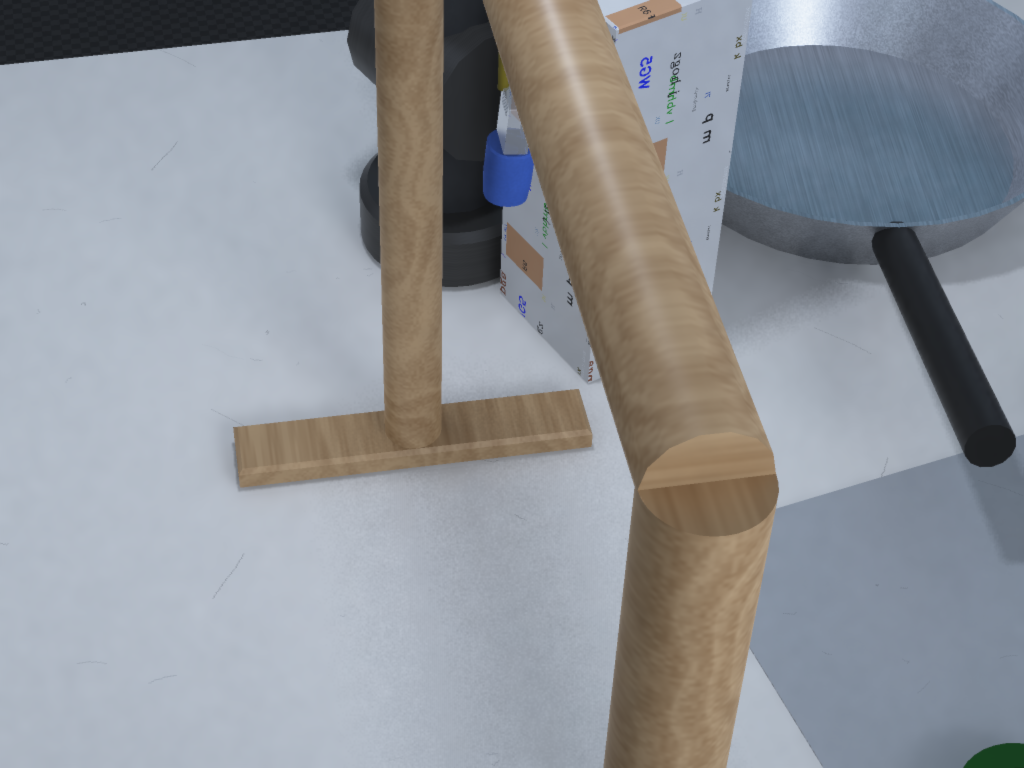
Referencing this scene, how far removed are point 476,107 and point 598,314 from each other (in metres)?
0.526

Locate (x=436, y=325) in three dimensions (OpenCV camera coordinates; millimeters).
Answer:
(-32, -25, 804)

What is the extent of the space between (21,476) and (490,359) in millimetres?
224

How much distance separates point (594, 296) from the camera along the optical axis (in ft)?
1.195

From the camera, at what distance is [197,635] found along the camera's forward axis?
2.580 feet

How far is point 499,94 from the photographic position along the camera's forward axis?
87.7 centimetres

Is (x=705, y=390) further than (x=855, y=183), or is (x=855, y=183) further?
(x=855, y=183)

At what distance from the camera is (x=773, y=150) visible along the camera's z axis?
102.5 cm

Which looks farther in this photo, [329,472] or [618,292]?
[329,472]

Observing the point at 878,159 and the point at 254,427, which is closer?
the point at 254,427

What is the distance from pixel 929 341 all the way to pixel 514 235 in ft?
0.661

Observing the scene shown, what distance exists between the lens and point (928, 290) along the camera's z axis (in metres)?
0.870

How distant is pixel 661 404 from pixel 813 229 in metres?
0.612

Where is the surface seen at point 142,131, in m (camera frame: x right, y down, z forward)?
(-0.200, -0.137, 1.028)

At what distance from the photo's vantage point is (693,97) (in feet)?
2.663

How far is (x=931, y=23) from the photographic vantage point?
42.52 inches

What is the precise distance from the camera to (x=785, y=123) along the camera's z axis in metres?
1.043
